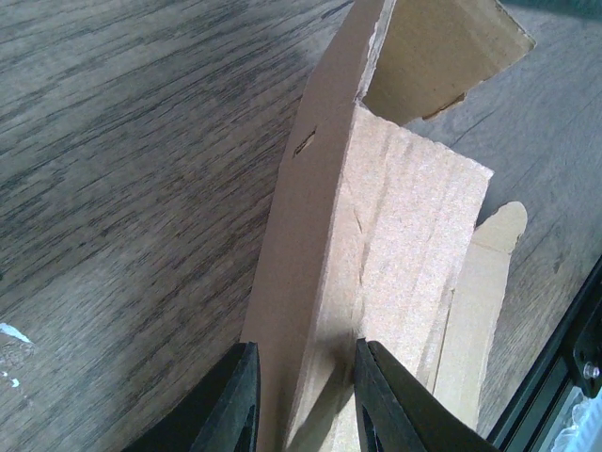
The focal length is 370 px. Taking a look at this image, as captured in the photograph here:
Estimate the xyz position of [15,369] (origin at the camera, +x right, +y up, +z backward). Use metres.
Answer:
(-0.102, -0.049, -0.128)

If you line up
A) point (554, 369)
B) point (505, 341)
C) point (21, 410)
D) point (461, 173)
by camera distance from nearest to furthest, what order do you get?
point (461, 173), point (21, 410), point (505, 341), point (554, 369)

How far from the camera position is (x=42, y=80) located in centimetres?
12.9

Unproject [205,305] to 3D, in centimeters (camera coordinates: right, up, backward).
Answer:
(-4.3, -3.3, -16.1)

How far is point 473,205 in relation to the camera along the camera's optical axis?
4.04 inches

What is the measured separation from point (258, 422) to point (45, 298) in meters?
0.093

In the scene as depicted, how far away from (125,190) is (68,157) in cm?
2.2

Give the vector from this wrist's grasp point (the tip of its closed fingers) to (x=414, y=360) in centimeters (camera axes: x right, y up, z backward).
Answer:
(2.9, -0.1, -0.4)

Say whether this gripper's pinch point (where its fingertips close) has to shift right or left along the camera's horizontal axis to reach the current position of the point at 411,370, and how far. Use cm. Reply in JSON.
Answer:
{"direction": "right", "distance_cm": 2.8}

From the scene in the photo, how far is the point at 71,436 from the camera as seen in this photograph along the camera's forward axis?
0.450 feet

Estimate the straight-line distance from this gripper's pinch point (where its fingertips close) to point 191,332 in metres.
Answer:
0.081

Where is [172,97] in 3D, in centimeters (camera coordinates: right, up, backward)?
(-5.4, 5.4, -15.1)

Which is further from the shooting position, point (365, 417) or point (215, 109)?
point (215, 109)

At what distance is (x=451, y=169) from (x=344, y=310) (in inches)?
1.85

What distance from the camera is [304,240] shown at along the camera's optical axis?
3.93 inches

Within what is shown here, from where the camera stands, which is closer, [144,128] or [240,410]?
[240,410]

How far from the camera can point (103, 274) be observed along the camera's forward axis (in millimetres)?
141

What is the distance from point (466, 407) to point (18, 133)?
26.0cm

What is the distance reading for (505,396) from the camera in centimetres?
28.0

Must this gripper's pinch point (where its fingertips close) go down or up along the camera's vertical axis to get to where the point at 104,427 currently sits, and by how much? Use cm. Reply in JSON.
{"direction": "down", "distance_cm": 4.3}

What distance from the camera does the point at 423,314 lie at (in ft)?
0.322

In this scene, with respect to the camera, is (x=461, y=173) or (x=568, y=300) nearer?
(x=461, y=173)

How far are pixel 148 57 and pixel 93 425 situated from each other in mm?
145

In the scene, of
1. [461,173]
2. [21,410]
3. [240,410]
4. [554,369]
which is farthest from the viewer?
[554,369]

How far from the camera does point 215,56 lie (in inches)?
6.26

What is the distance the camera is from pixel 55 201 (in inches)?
5.20

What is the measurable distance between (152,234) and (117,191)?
0.070 ft
